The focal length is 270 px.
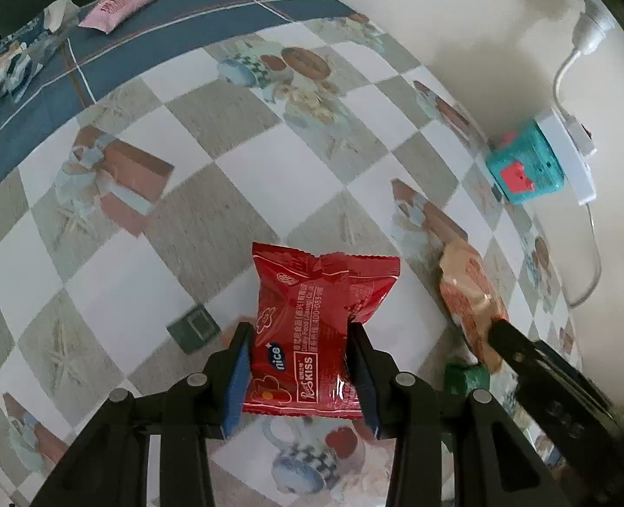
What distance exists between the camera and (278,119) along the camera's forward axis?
178mm

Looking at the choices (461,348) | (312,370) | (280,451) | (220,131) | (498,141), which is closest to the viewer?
(312,370)

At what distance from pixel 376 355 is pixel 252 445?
100 millimetres

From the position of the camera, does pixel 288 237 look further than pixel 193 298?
Yes

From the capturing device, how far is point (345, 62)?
0.732ft

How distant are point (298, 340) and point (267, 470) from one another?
10.5 cm

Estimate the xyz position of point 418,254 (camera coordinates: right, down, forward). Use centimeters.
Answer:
(8.1, 0.0, 19.3)

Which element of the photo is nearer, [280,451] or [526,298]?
[280,451]

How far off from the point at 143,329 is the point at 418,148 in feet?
0.849

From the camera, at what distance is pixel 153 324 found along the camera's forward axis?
122mm

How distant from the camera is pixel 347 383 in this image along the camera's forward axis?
0.097 m

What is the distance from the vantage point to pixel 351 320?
0.348ft

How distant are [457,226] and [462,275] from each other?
7.3cm

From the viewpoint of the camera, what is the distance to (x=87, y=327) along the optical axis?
4.20 inches

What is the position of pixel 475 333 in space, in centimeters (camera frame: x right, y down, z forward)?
(11.7, 5.6, 15.8)

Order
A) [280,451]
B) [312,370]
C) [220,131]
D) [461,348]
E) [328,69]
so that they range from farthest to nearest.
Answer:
[328,69]
[461,348]
[220,131]
[280,451]
[312,370]

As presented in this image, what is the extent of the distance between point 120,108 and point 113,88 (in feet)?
0.097

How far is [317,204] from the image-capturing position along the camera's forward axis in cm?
17.2

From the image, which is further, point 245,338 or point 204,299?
point 204,299

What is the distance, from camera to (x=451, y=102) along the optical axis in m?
0.277

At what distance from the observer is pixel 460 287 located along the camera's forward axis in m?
0.162

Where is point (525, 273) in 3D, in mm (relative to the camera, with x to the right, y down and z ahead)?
(268, 22, 255)

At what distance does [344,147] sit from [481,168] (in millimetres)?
195
